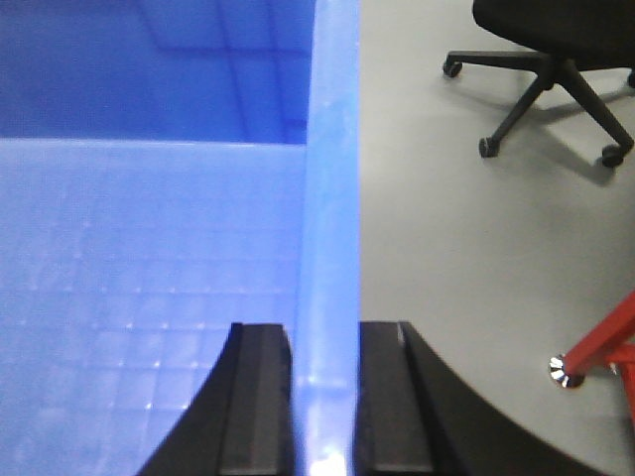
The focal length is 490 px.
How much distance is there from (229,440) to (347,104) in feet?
0.418

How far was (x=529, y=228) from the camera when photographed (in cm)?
138.4

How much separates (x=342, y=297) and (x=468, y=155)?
150.5 cm

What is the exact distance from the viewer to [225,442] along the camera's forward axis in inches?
2.99

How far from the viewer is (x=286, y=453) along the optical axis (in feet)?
0.266

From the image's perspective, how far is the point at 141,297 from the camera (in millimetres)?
284

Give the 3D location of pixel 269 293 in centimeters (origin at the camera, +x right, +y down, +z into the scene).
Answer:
(-2.9, 4.2, 28.7)

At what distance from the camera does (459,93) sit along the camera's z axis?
1694 mm

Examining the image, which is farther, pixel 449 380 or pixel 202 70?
pixel 202 70

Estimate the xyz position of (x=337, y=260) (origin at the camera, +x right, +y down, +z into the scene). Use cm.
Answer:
(0.5, 1.0, 12.8)

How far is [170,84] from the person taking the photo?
0.288 meters

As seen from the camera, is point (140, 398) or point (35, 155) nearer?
point (140, 398)

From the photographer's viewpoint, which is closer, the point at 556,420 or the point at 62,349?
the point at 62,349

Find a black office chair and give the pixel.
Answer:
(555, 40)

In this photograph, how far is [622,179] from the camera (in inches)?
57.69

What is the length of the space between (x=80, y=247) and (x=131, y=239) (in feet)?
0.109

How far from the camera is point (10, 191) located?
0.321 metres

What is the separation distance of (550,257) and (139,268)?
128.2 cm
